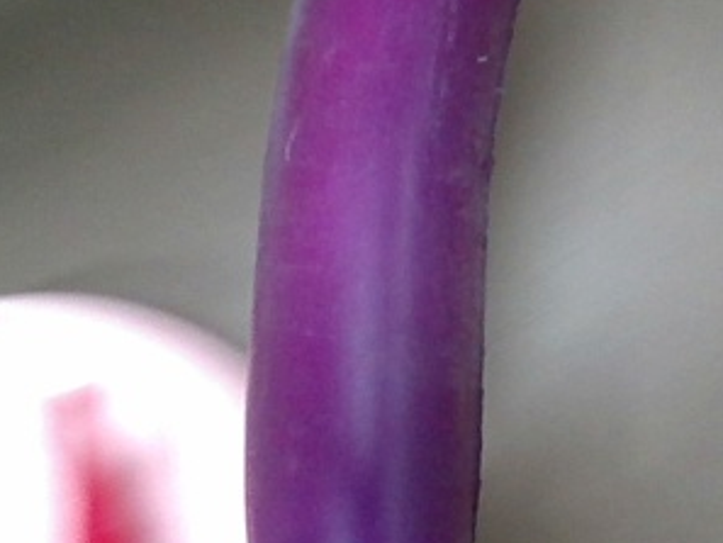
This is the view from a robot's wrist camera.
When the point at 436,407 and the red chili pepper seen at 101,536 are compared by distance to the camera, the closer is the point at 436,407.
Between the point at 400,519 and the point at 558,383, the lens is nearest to the point at 400,519.
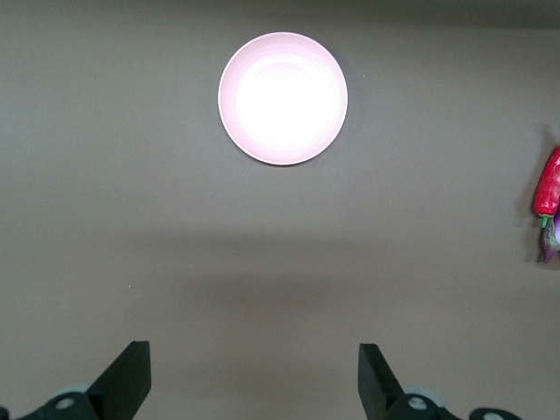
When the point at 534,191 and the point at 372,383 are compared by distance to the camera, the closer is the point at 372,383.
